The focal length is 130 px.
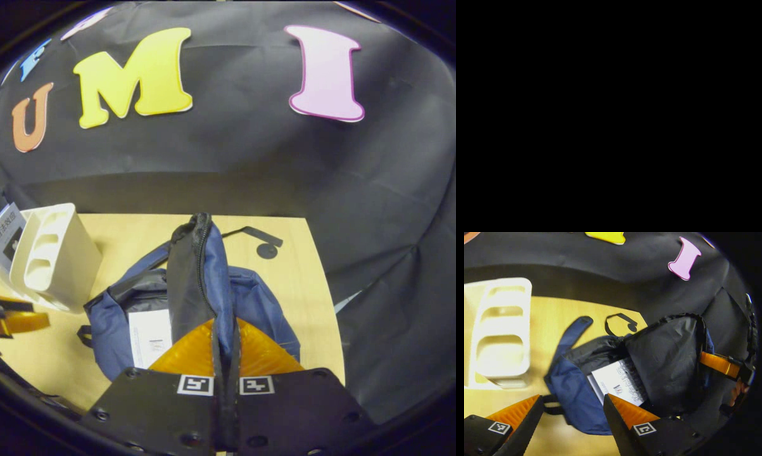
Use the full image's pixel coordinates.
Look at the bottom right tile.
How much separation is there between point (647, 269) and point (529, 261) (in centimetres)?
42.9

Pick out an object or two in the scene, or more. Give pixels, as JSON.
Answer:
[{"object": "cream bookshelf", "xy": [499, 333]}]

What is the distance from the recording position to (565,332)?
36.7 cm

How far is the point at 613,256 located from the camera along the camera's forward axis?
325 mm

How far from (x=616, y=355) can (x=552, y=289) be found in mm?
354

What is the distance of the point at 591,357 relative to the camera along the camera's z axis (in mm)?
329

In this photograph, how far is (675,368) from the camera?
0.257 meters

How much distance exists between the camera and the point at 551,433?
220 millimetres

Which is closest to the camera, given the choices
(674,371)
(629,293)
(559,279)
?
(674,371)

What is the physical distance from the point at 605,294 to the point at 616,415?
1.610 feet

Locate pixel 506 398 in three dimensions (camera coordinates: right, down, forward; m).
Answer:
(-0.246, 0.154, 0.189)

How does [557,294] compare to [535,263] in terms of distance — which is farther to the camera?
[557,294]

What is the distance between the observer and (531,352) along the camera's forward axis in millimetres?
288

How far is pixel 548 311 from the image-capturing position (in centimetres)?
37.9

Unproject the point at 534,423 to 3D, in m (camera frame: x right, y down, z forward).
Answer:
(-0.070, 0.092, 0.081)

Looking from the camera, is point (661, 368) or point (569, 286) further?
point (569, 286)

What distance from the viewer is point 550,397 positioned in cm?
25.6

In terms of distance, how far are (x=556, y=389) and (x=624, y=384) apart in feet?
0.577
